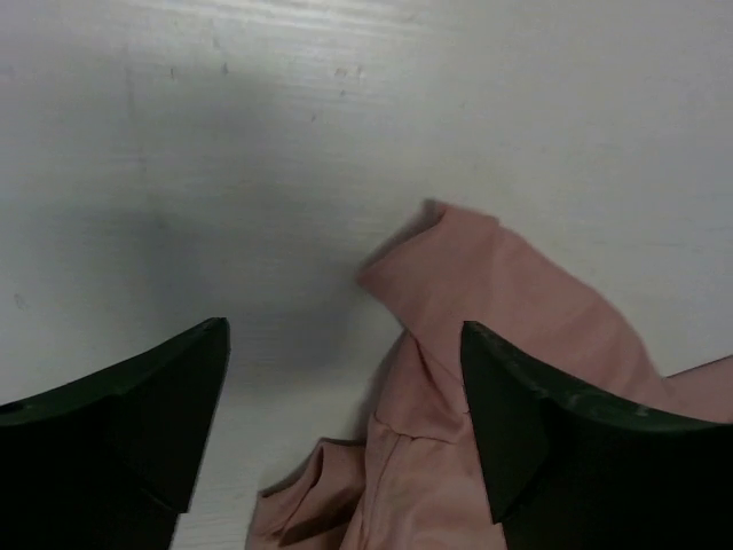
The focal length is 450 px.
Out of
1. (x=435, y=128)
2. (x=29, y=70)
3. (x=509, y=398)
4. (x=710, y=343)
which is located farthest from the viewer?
(x=710, y=343)

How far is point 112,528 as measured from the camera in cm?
8.5

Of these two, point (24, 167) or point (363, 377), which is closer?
point (24, 167)

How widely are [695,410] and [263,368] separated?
302 mm

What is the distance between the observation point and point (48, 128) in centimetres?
15.5

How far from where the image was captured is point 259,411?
0.23m

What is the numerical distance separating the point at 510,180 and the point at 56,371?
0.22 m

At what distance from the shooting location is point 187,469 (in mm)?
118

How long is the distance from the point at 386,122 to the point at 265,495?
0.21 metres

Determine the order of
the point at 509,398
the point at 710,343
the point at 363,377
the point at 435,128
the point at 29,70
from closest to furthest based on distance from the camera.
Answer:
the point at 509,398 → the point at 29,70 → the point at 435,128 → the point at 363,377 → the point at 710,343

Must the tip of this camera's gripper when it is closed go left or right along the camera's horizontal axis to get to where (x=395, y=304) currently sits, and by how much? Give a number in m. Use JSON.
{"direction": "right", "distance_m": 0.023}

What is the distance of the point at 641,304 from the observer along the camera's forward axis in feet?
0.84

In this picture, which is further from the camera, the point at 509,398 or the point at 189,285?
the point at 189,285

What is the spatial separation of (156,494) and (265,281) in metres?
0.11

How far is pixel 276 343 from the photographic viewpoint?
0.693ft

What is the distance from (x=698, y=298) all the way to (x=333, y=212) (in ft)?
0.76

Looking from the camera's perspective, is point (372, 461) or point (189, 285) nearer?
point (189, 285)

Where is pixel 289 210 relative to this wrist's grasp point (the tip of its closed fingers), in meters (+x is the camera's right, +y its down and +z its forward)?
(-0.023, -0.045, 0.037)

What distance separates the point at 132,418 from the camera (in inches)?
3.55

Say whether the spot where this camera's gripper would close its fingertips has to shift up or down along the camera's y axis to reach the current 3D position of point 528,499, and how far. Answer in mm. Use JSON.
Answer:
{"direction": "down", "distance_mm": 27}

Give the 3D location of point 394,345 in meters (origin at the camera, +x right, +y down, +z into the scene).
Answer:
(0.019, 0.033, 0.227)

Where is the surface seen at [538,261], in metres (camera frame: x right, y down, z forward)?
(0.091, -0.009, 0.226)

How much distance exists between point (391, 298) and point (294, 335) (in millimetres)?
48

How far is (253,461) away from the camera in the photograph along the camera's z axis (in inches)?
9.32

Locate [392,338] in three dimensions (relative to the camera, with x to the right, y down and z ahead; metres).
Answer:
(0.017, 0.030, 0.225)

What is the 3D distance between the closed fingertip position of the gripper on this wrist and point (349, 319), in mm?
66

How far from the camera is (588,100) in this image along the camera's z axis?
19.8 centimetres
